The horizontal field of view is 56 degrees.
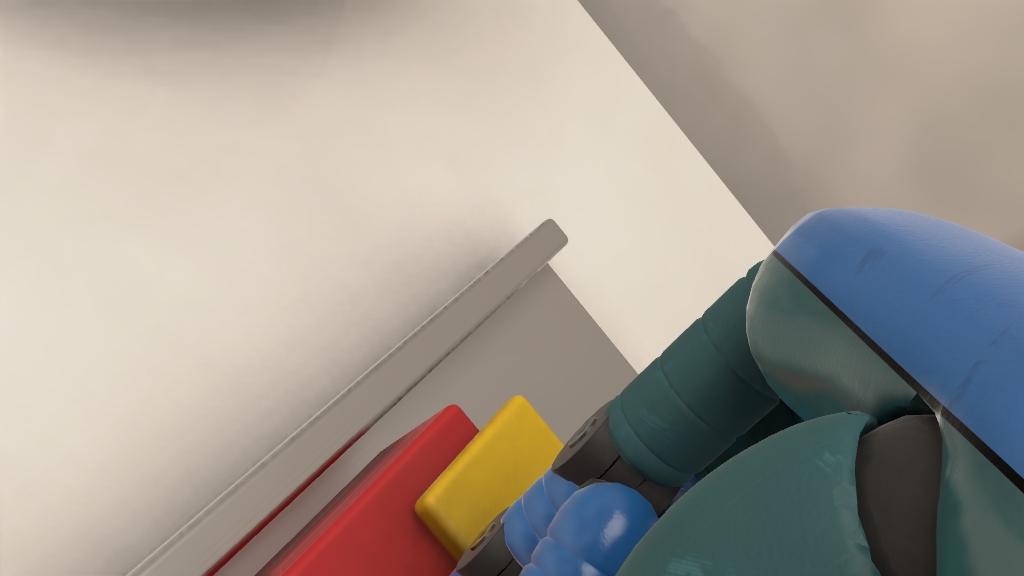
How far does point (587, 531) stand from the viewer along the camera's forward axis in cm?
13.2

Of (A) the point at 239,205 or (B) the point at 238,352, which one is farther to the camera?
(A) the point at 239,205

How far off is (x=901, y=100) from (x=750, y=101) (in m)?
0.068

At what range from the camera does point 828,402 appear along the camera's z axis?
0.342ft

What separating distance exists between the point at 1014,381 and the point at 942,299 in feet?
0.059

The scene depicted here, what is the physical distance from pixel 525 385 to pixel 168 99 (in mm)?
122

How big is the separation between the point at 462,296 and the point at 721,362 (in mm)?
121

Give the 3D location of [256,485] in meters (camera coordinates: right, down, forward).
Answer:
(-0.049, 0.038, 0.186)

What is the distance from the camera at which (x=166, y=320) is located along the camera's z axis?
219 mm

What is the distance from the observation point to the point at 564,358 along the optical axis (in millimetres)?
284

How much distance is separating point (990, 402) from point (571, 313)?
0.222m

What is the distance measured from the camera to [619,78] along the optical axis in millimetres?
419

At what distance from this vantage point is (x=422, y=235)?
0.288 metres

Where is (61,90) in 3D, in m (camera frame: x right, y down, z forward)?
(-0.108, -0.047, 0.231)

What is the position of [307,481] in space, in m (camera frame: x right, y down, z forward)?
(-0.041, 0.039, 0.194)

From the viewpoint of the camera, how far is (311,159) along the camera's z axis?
274 mm

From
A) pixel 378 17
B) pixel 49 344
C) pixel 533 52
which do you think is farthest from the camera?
pixel 533 52

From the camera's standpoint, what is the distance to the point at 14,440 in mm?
185

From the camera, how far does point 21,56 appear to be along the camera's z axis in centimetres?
22.8

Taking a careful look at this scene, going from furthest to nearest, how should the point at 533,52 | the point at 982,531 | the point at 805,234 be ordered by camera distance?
the point at 533,52 > the point at 805,234 > the point at 982,531

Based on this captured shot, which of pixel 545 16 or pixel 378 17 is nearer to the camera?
pixel 378 17

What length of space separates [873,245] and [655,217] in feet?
0.896

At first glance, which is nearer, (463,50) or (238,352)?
(238,352)
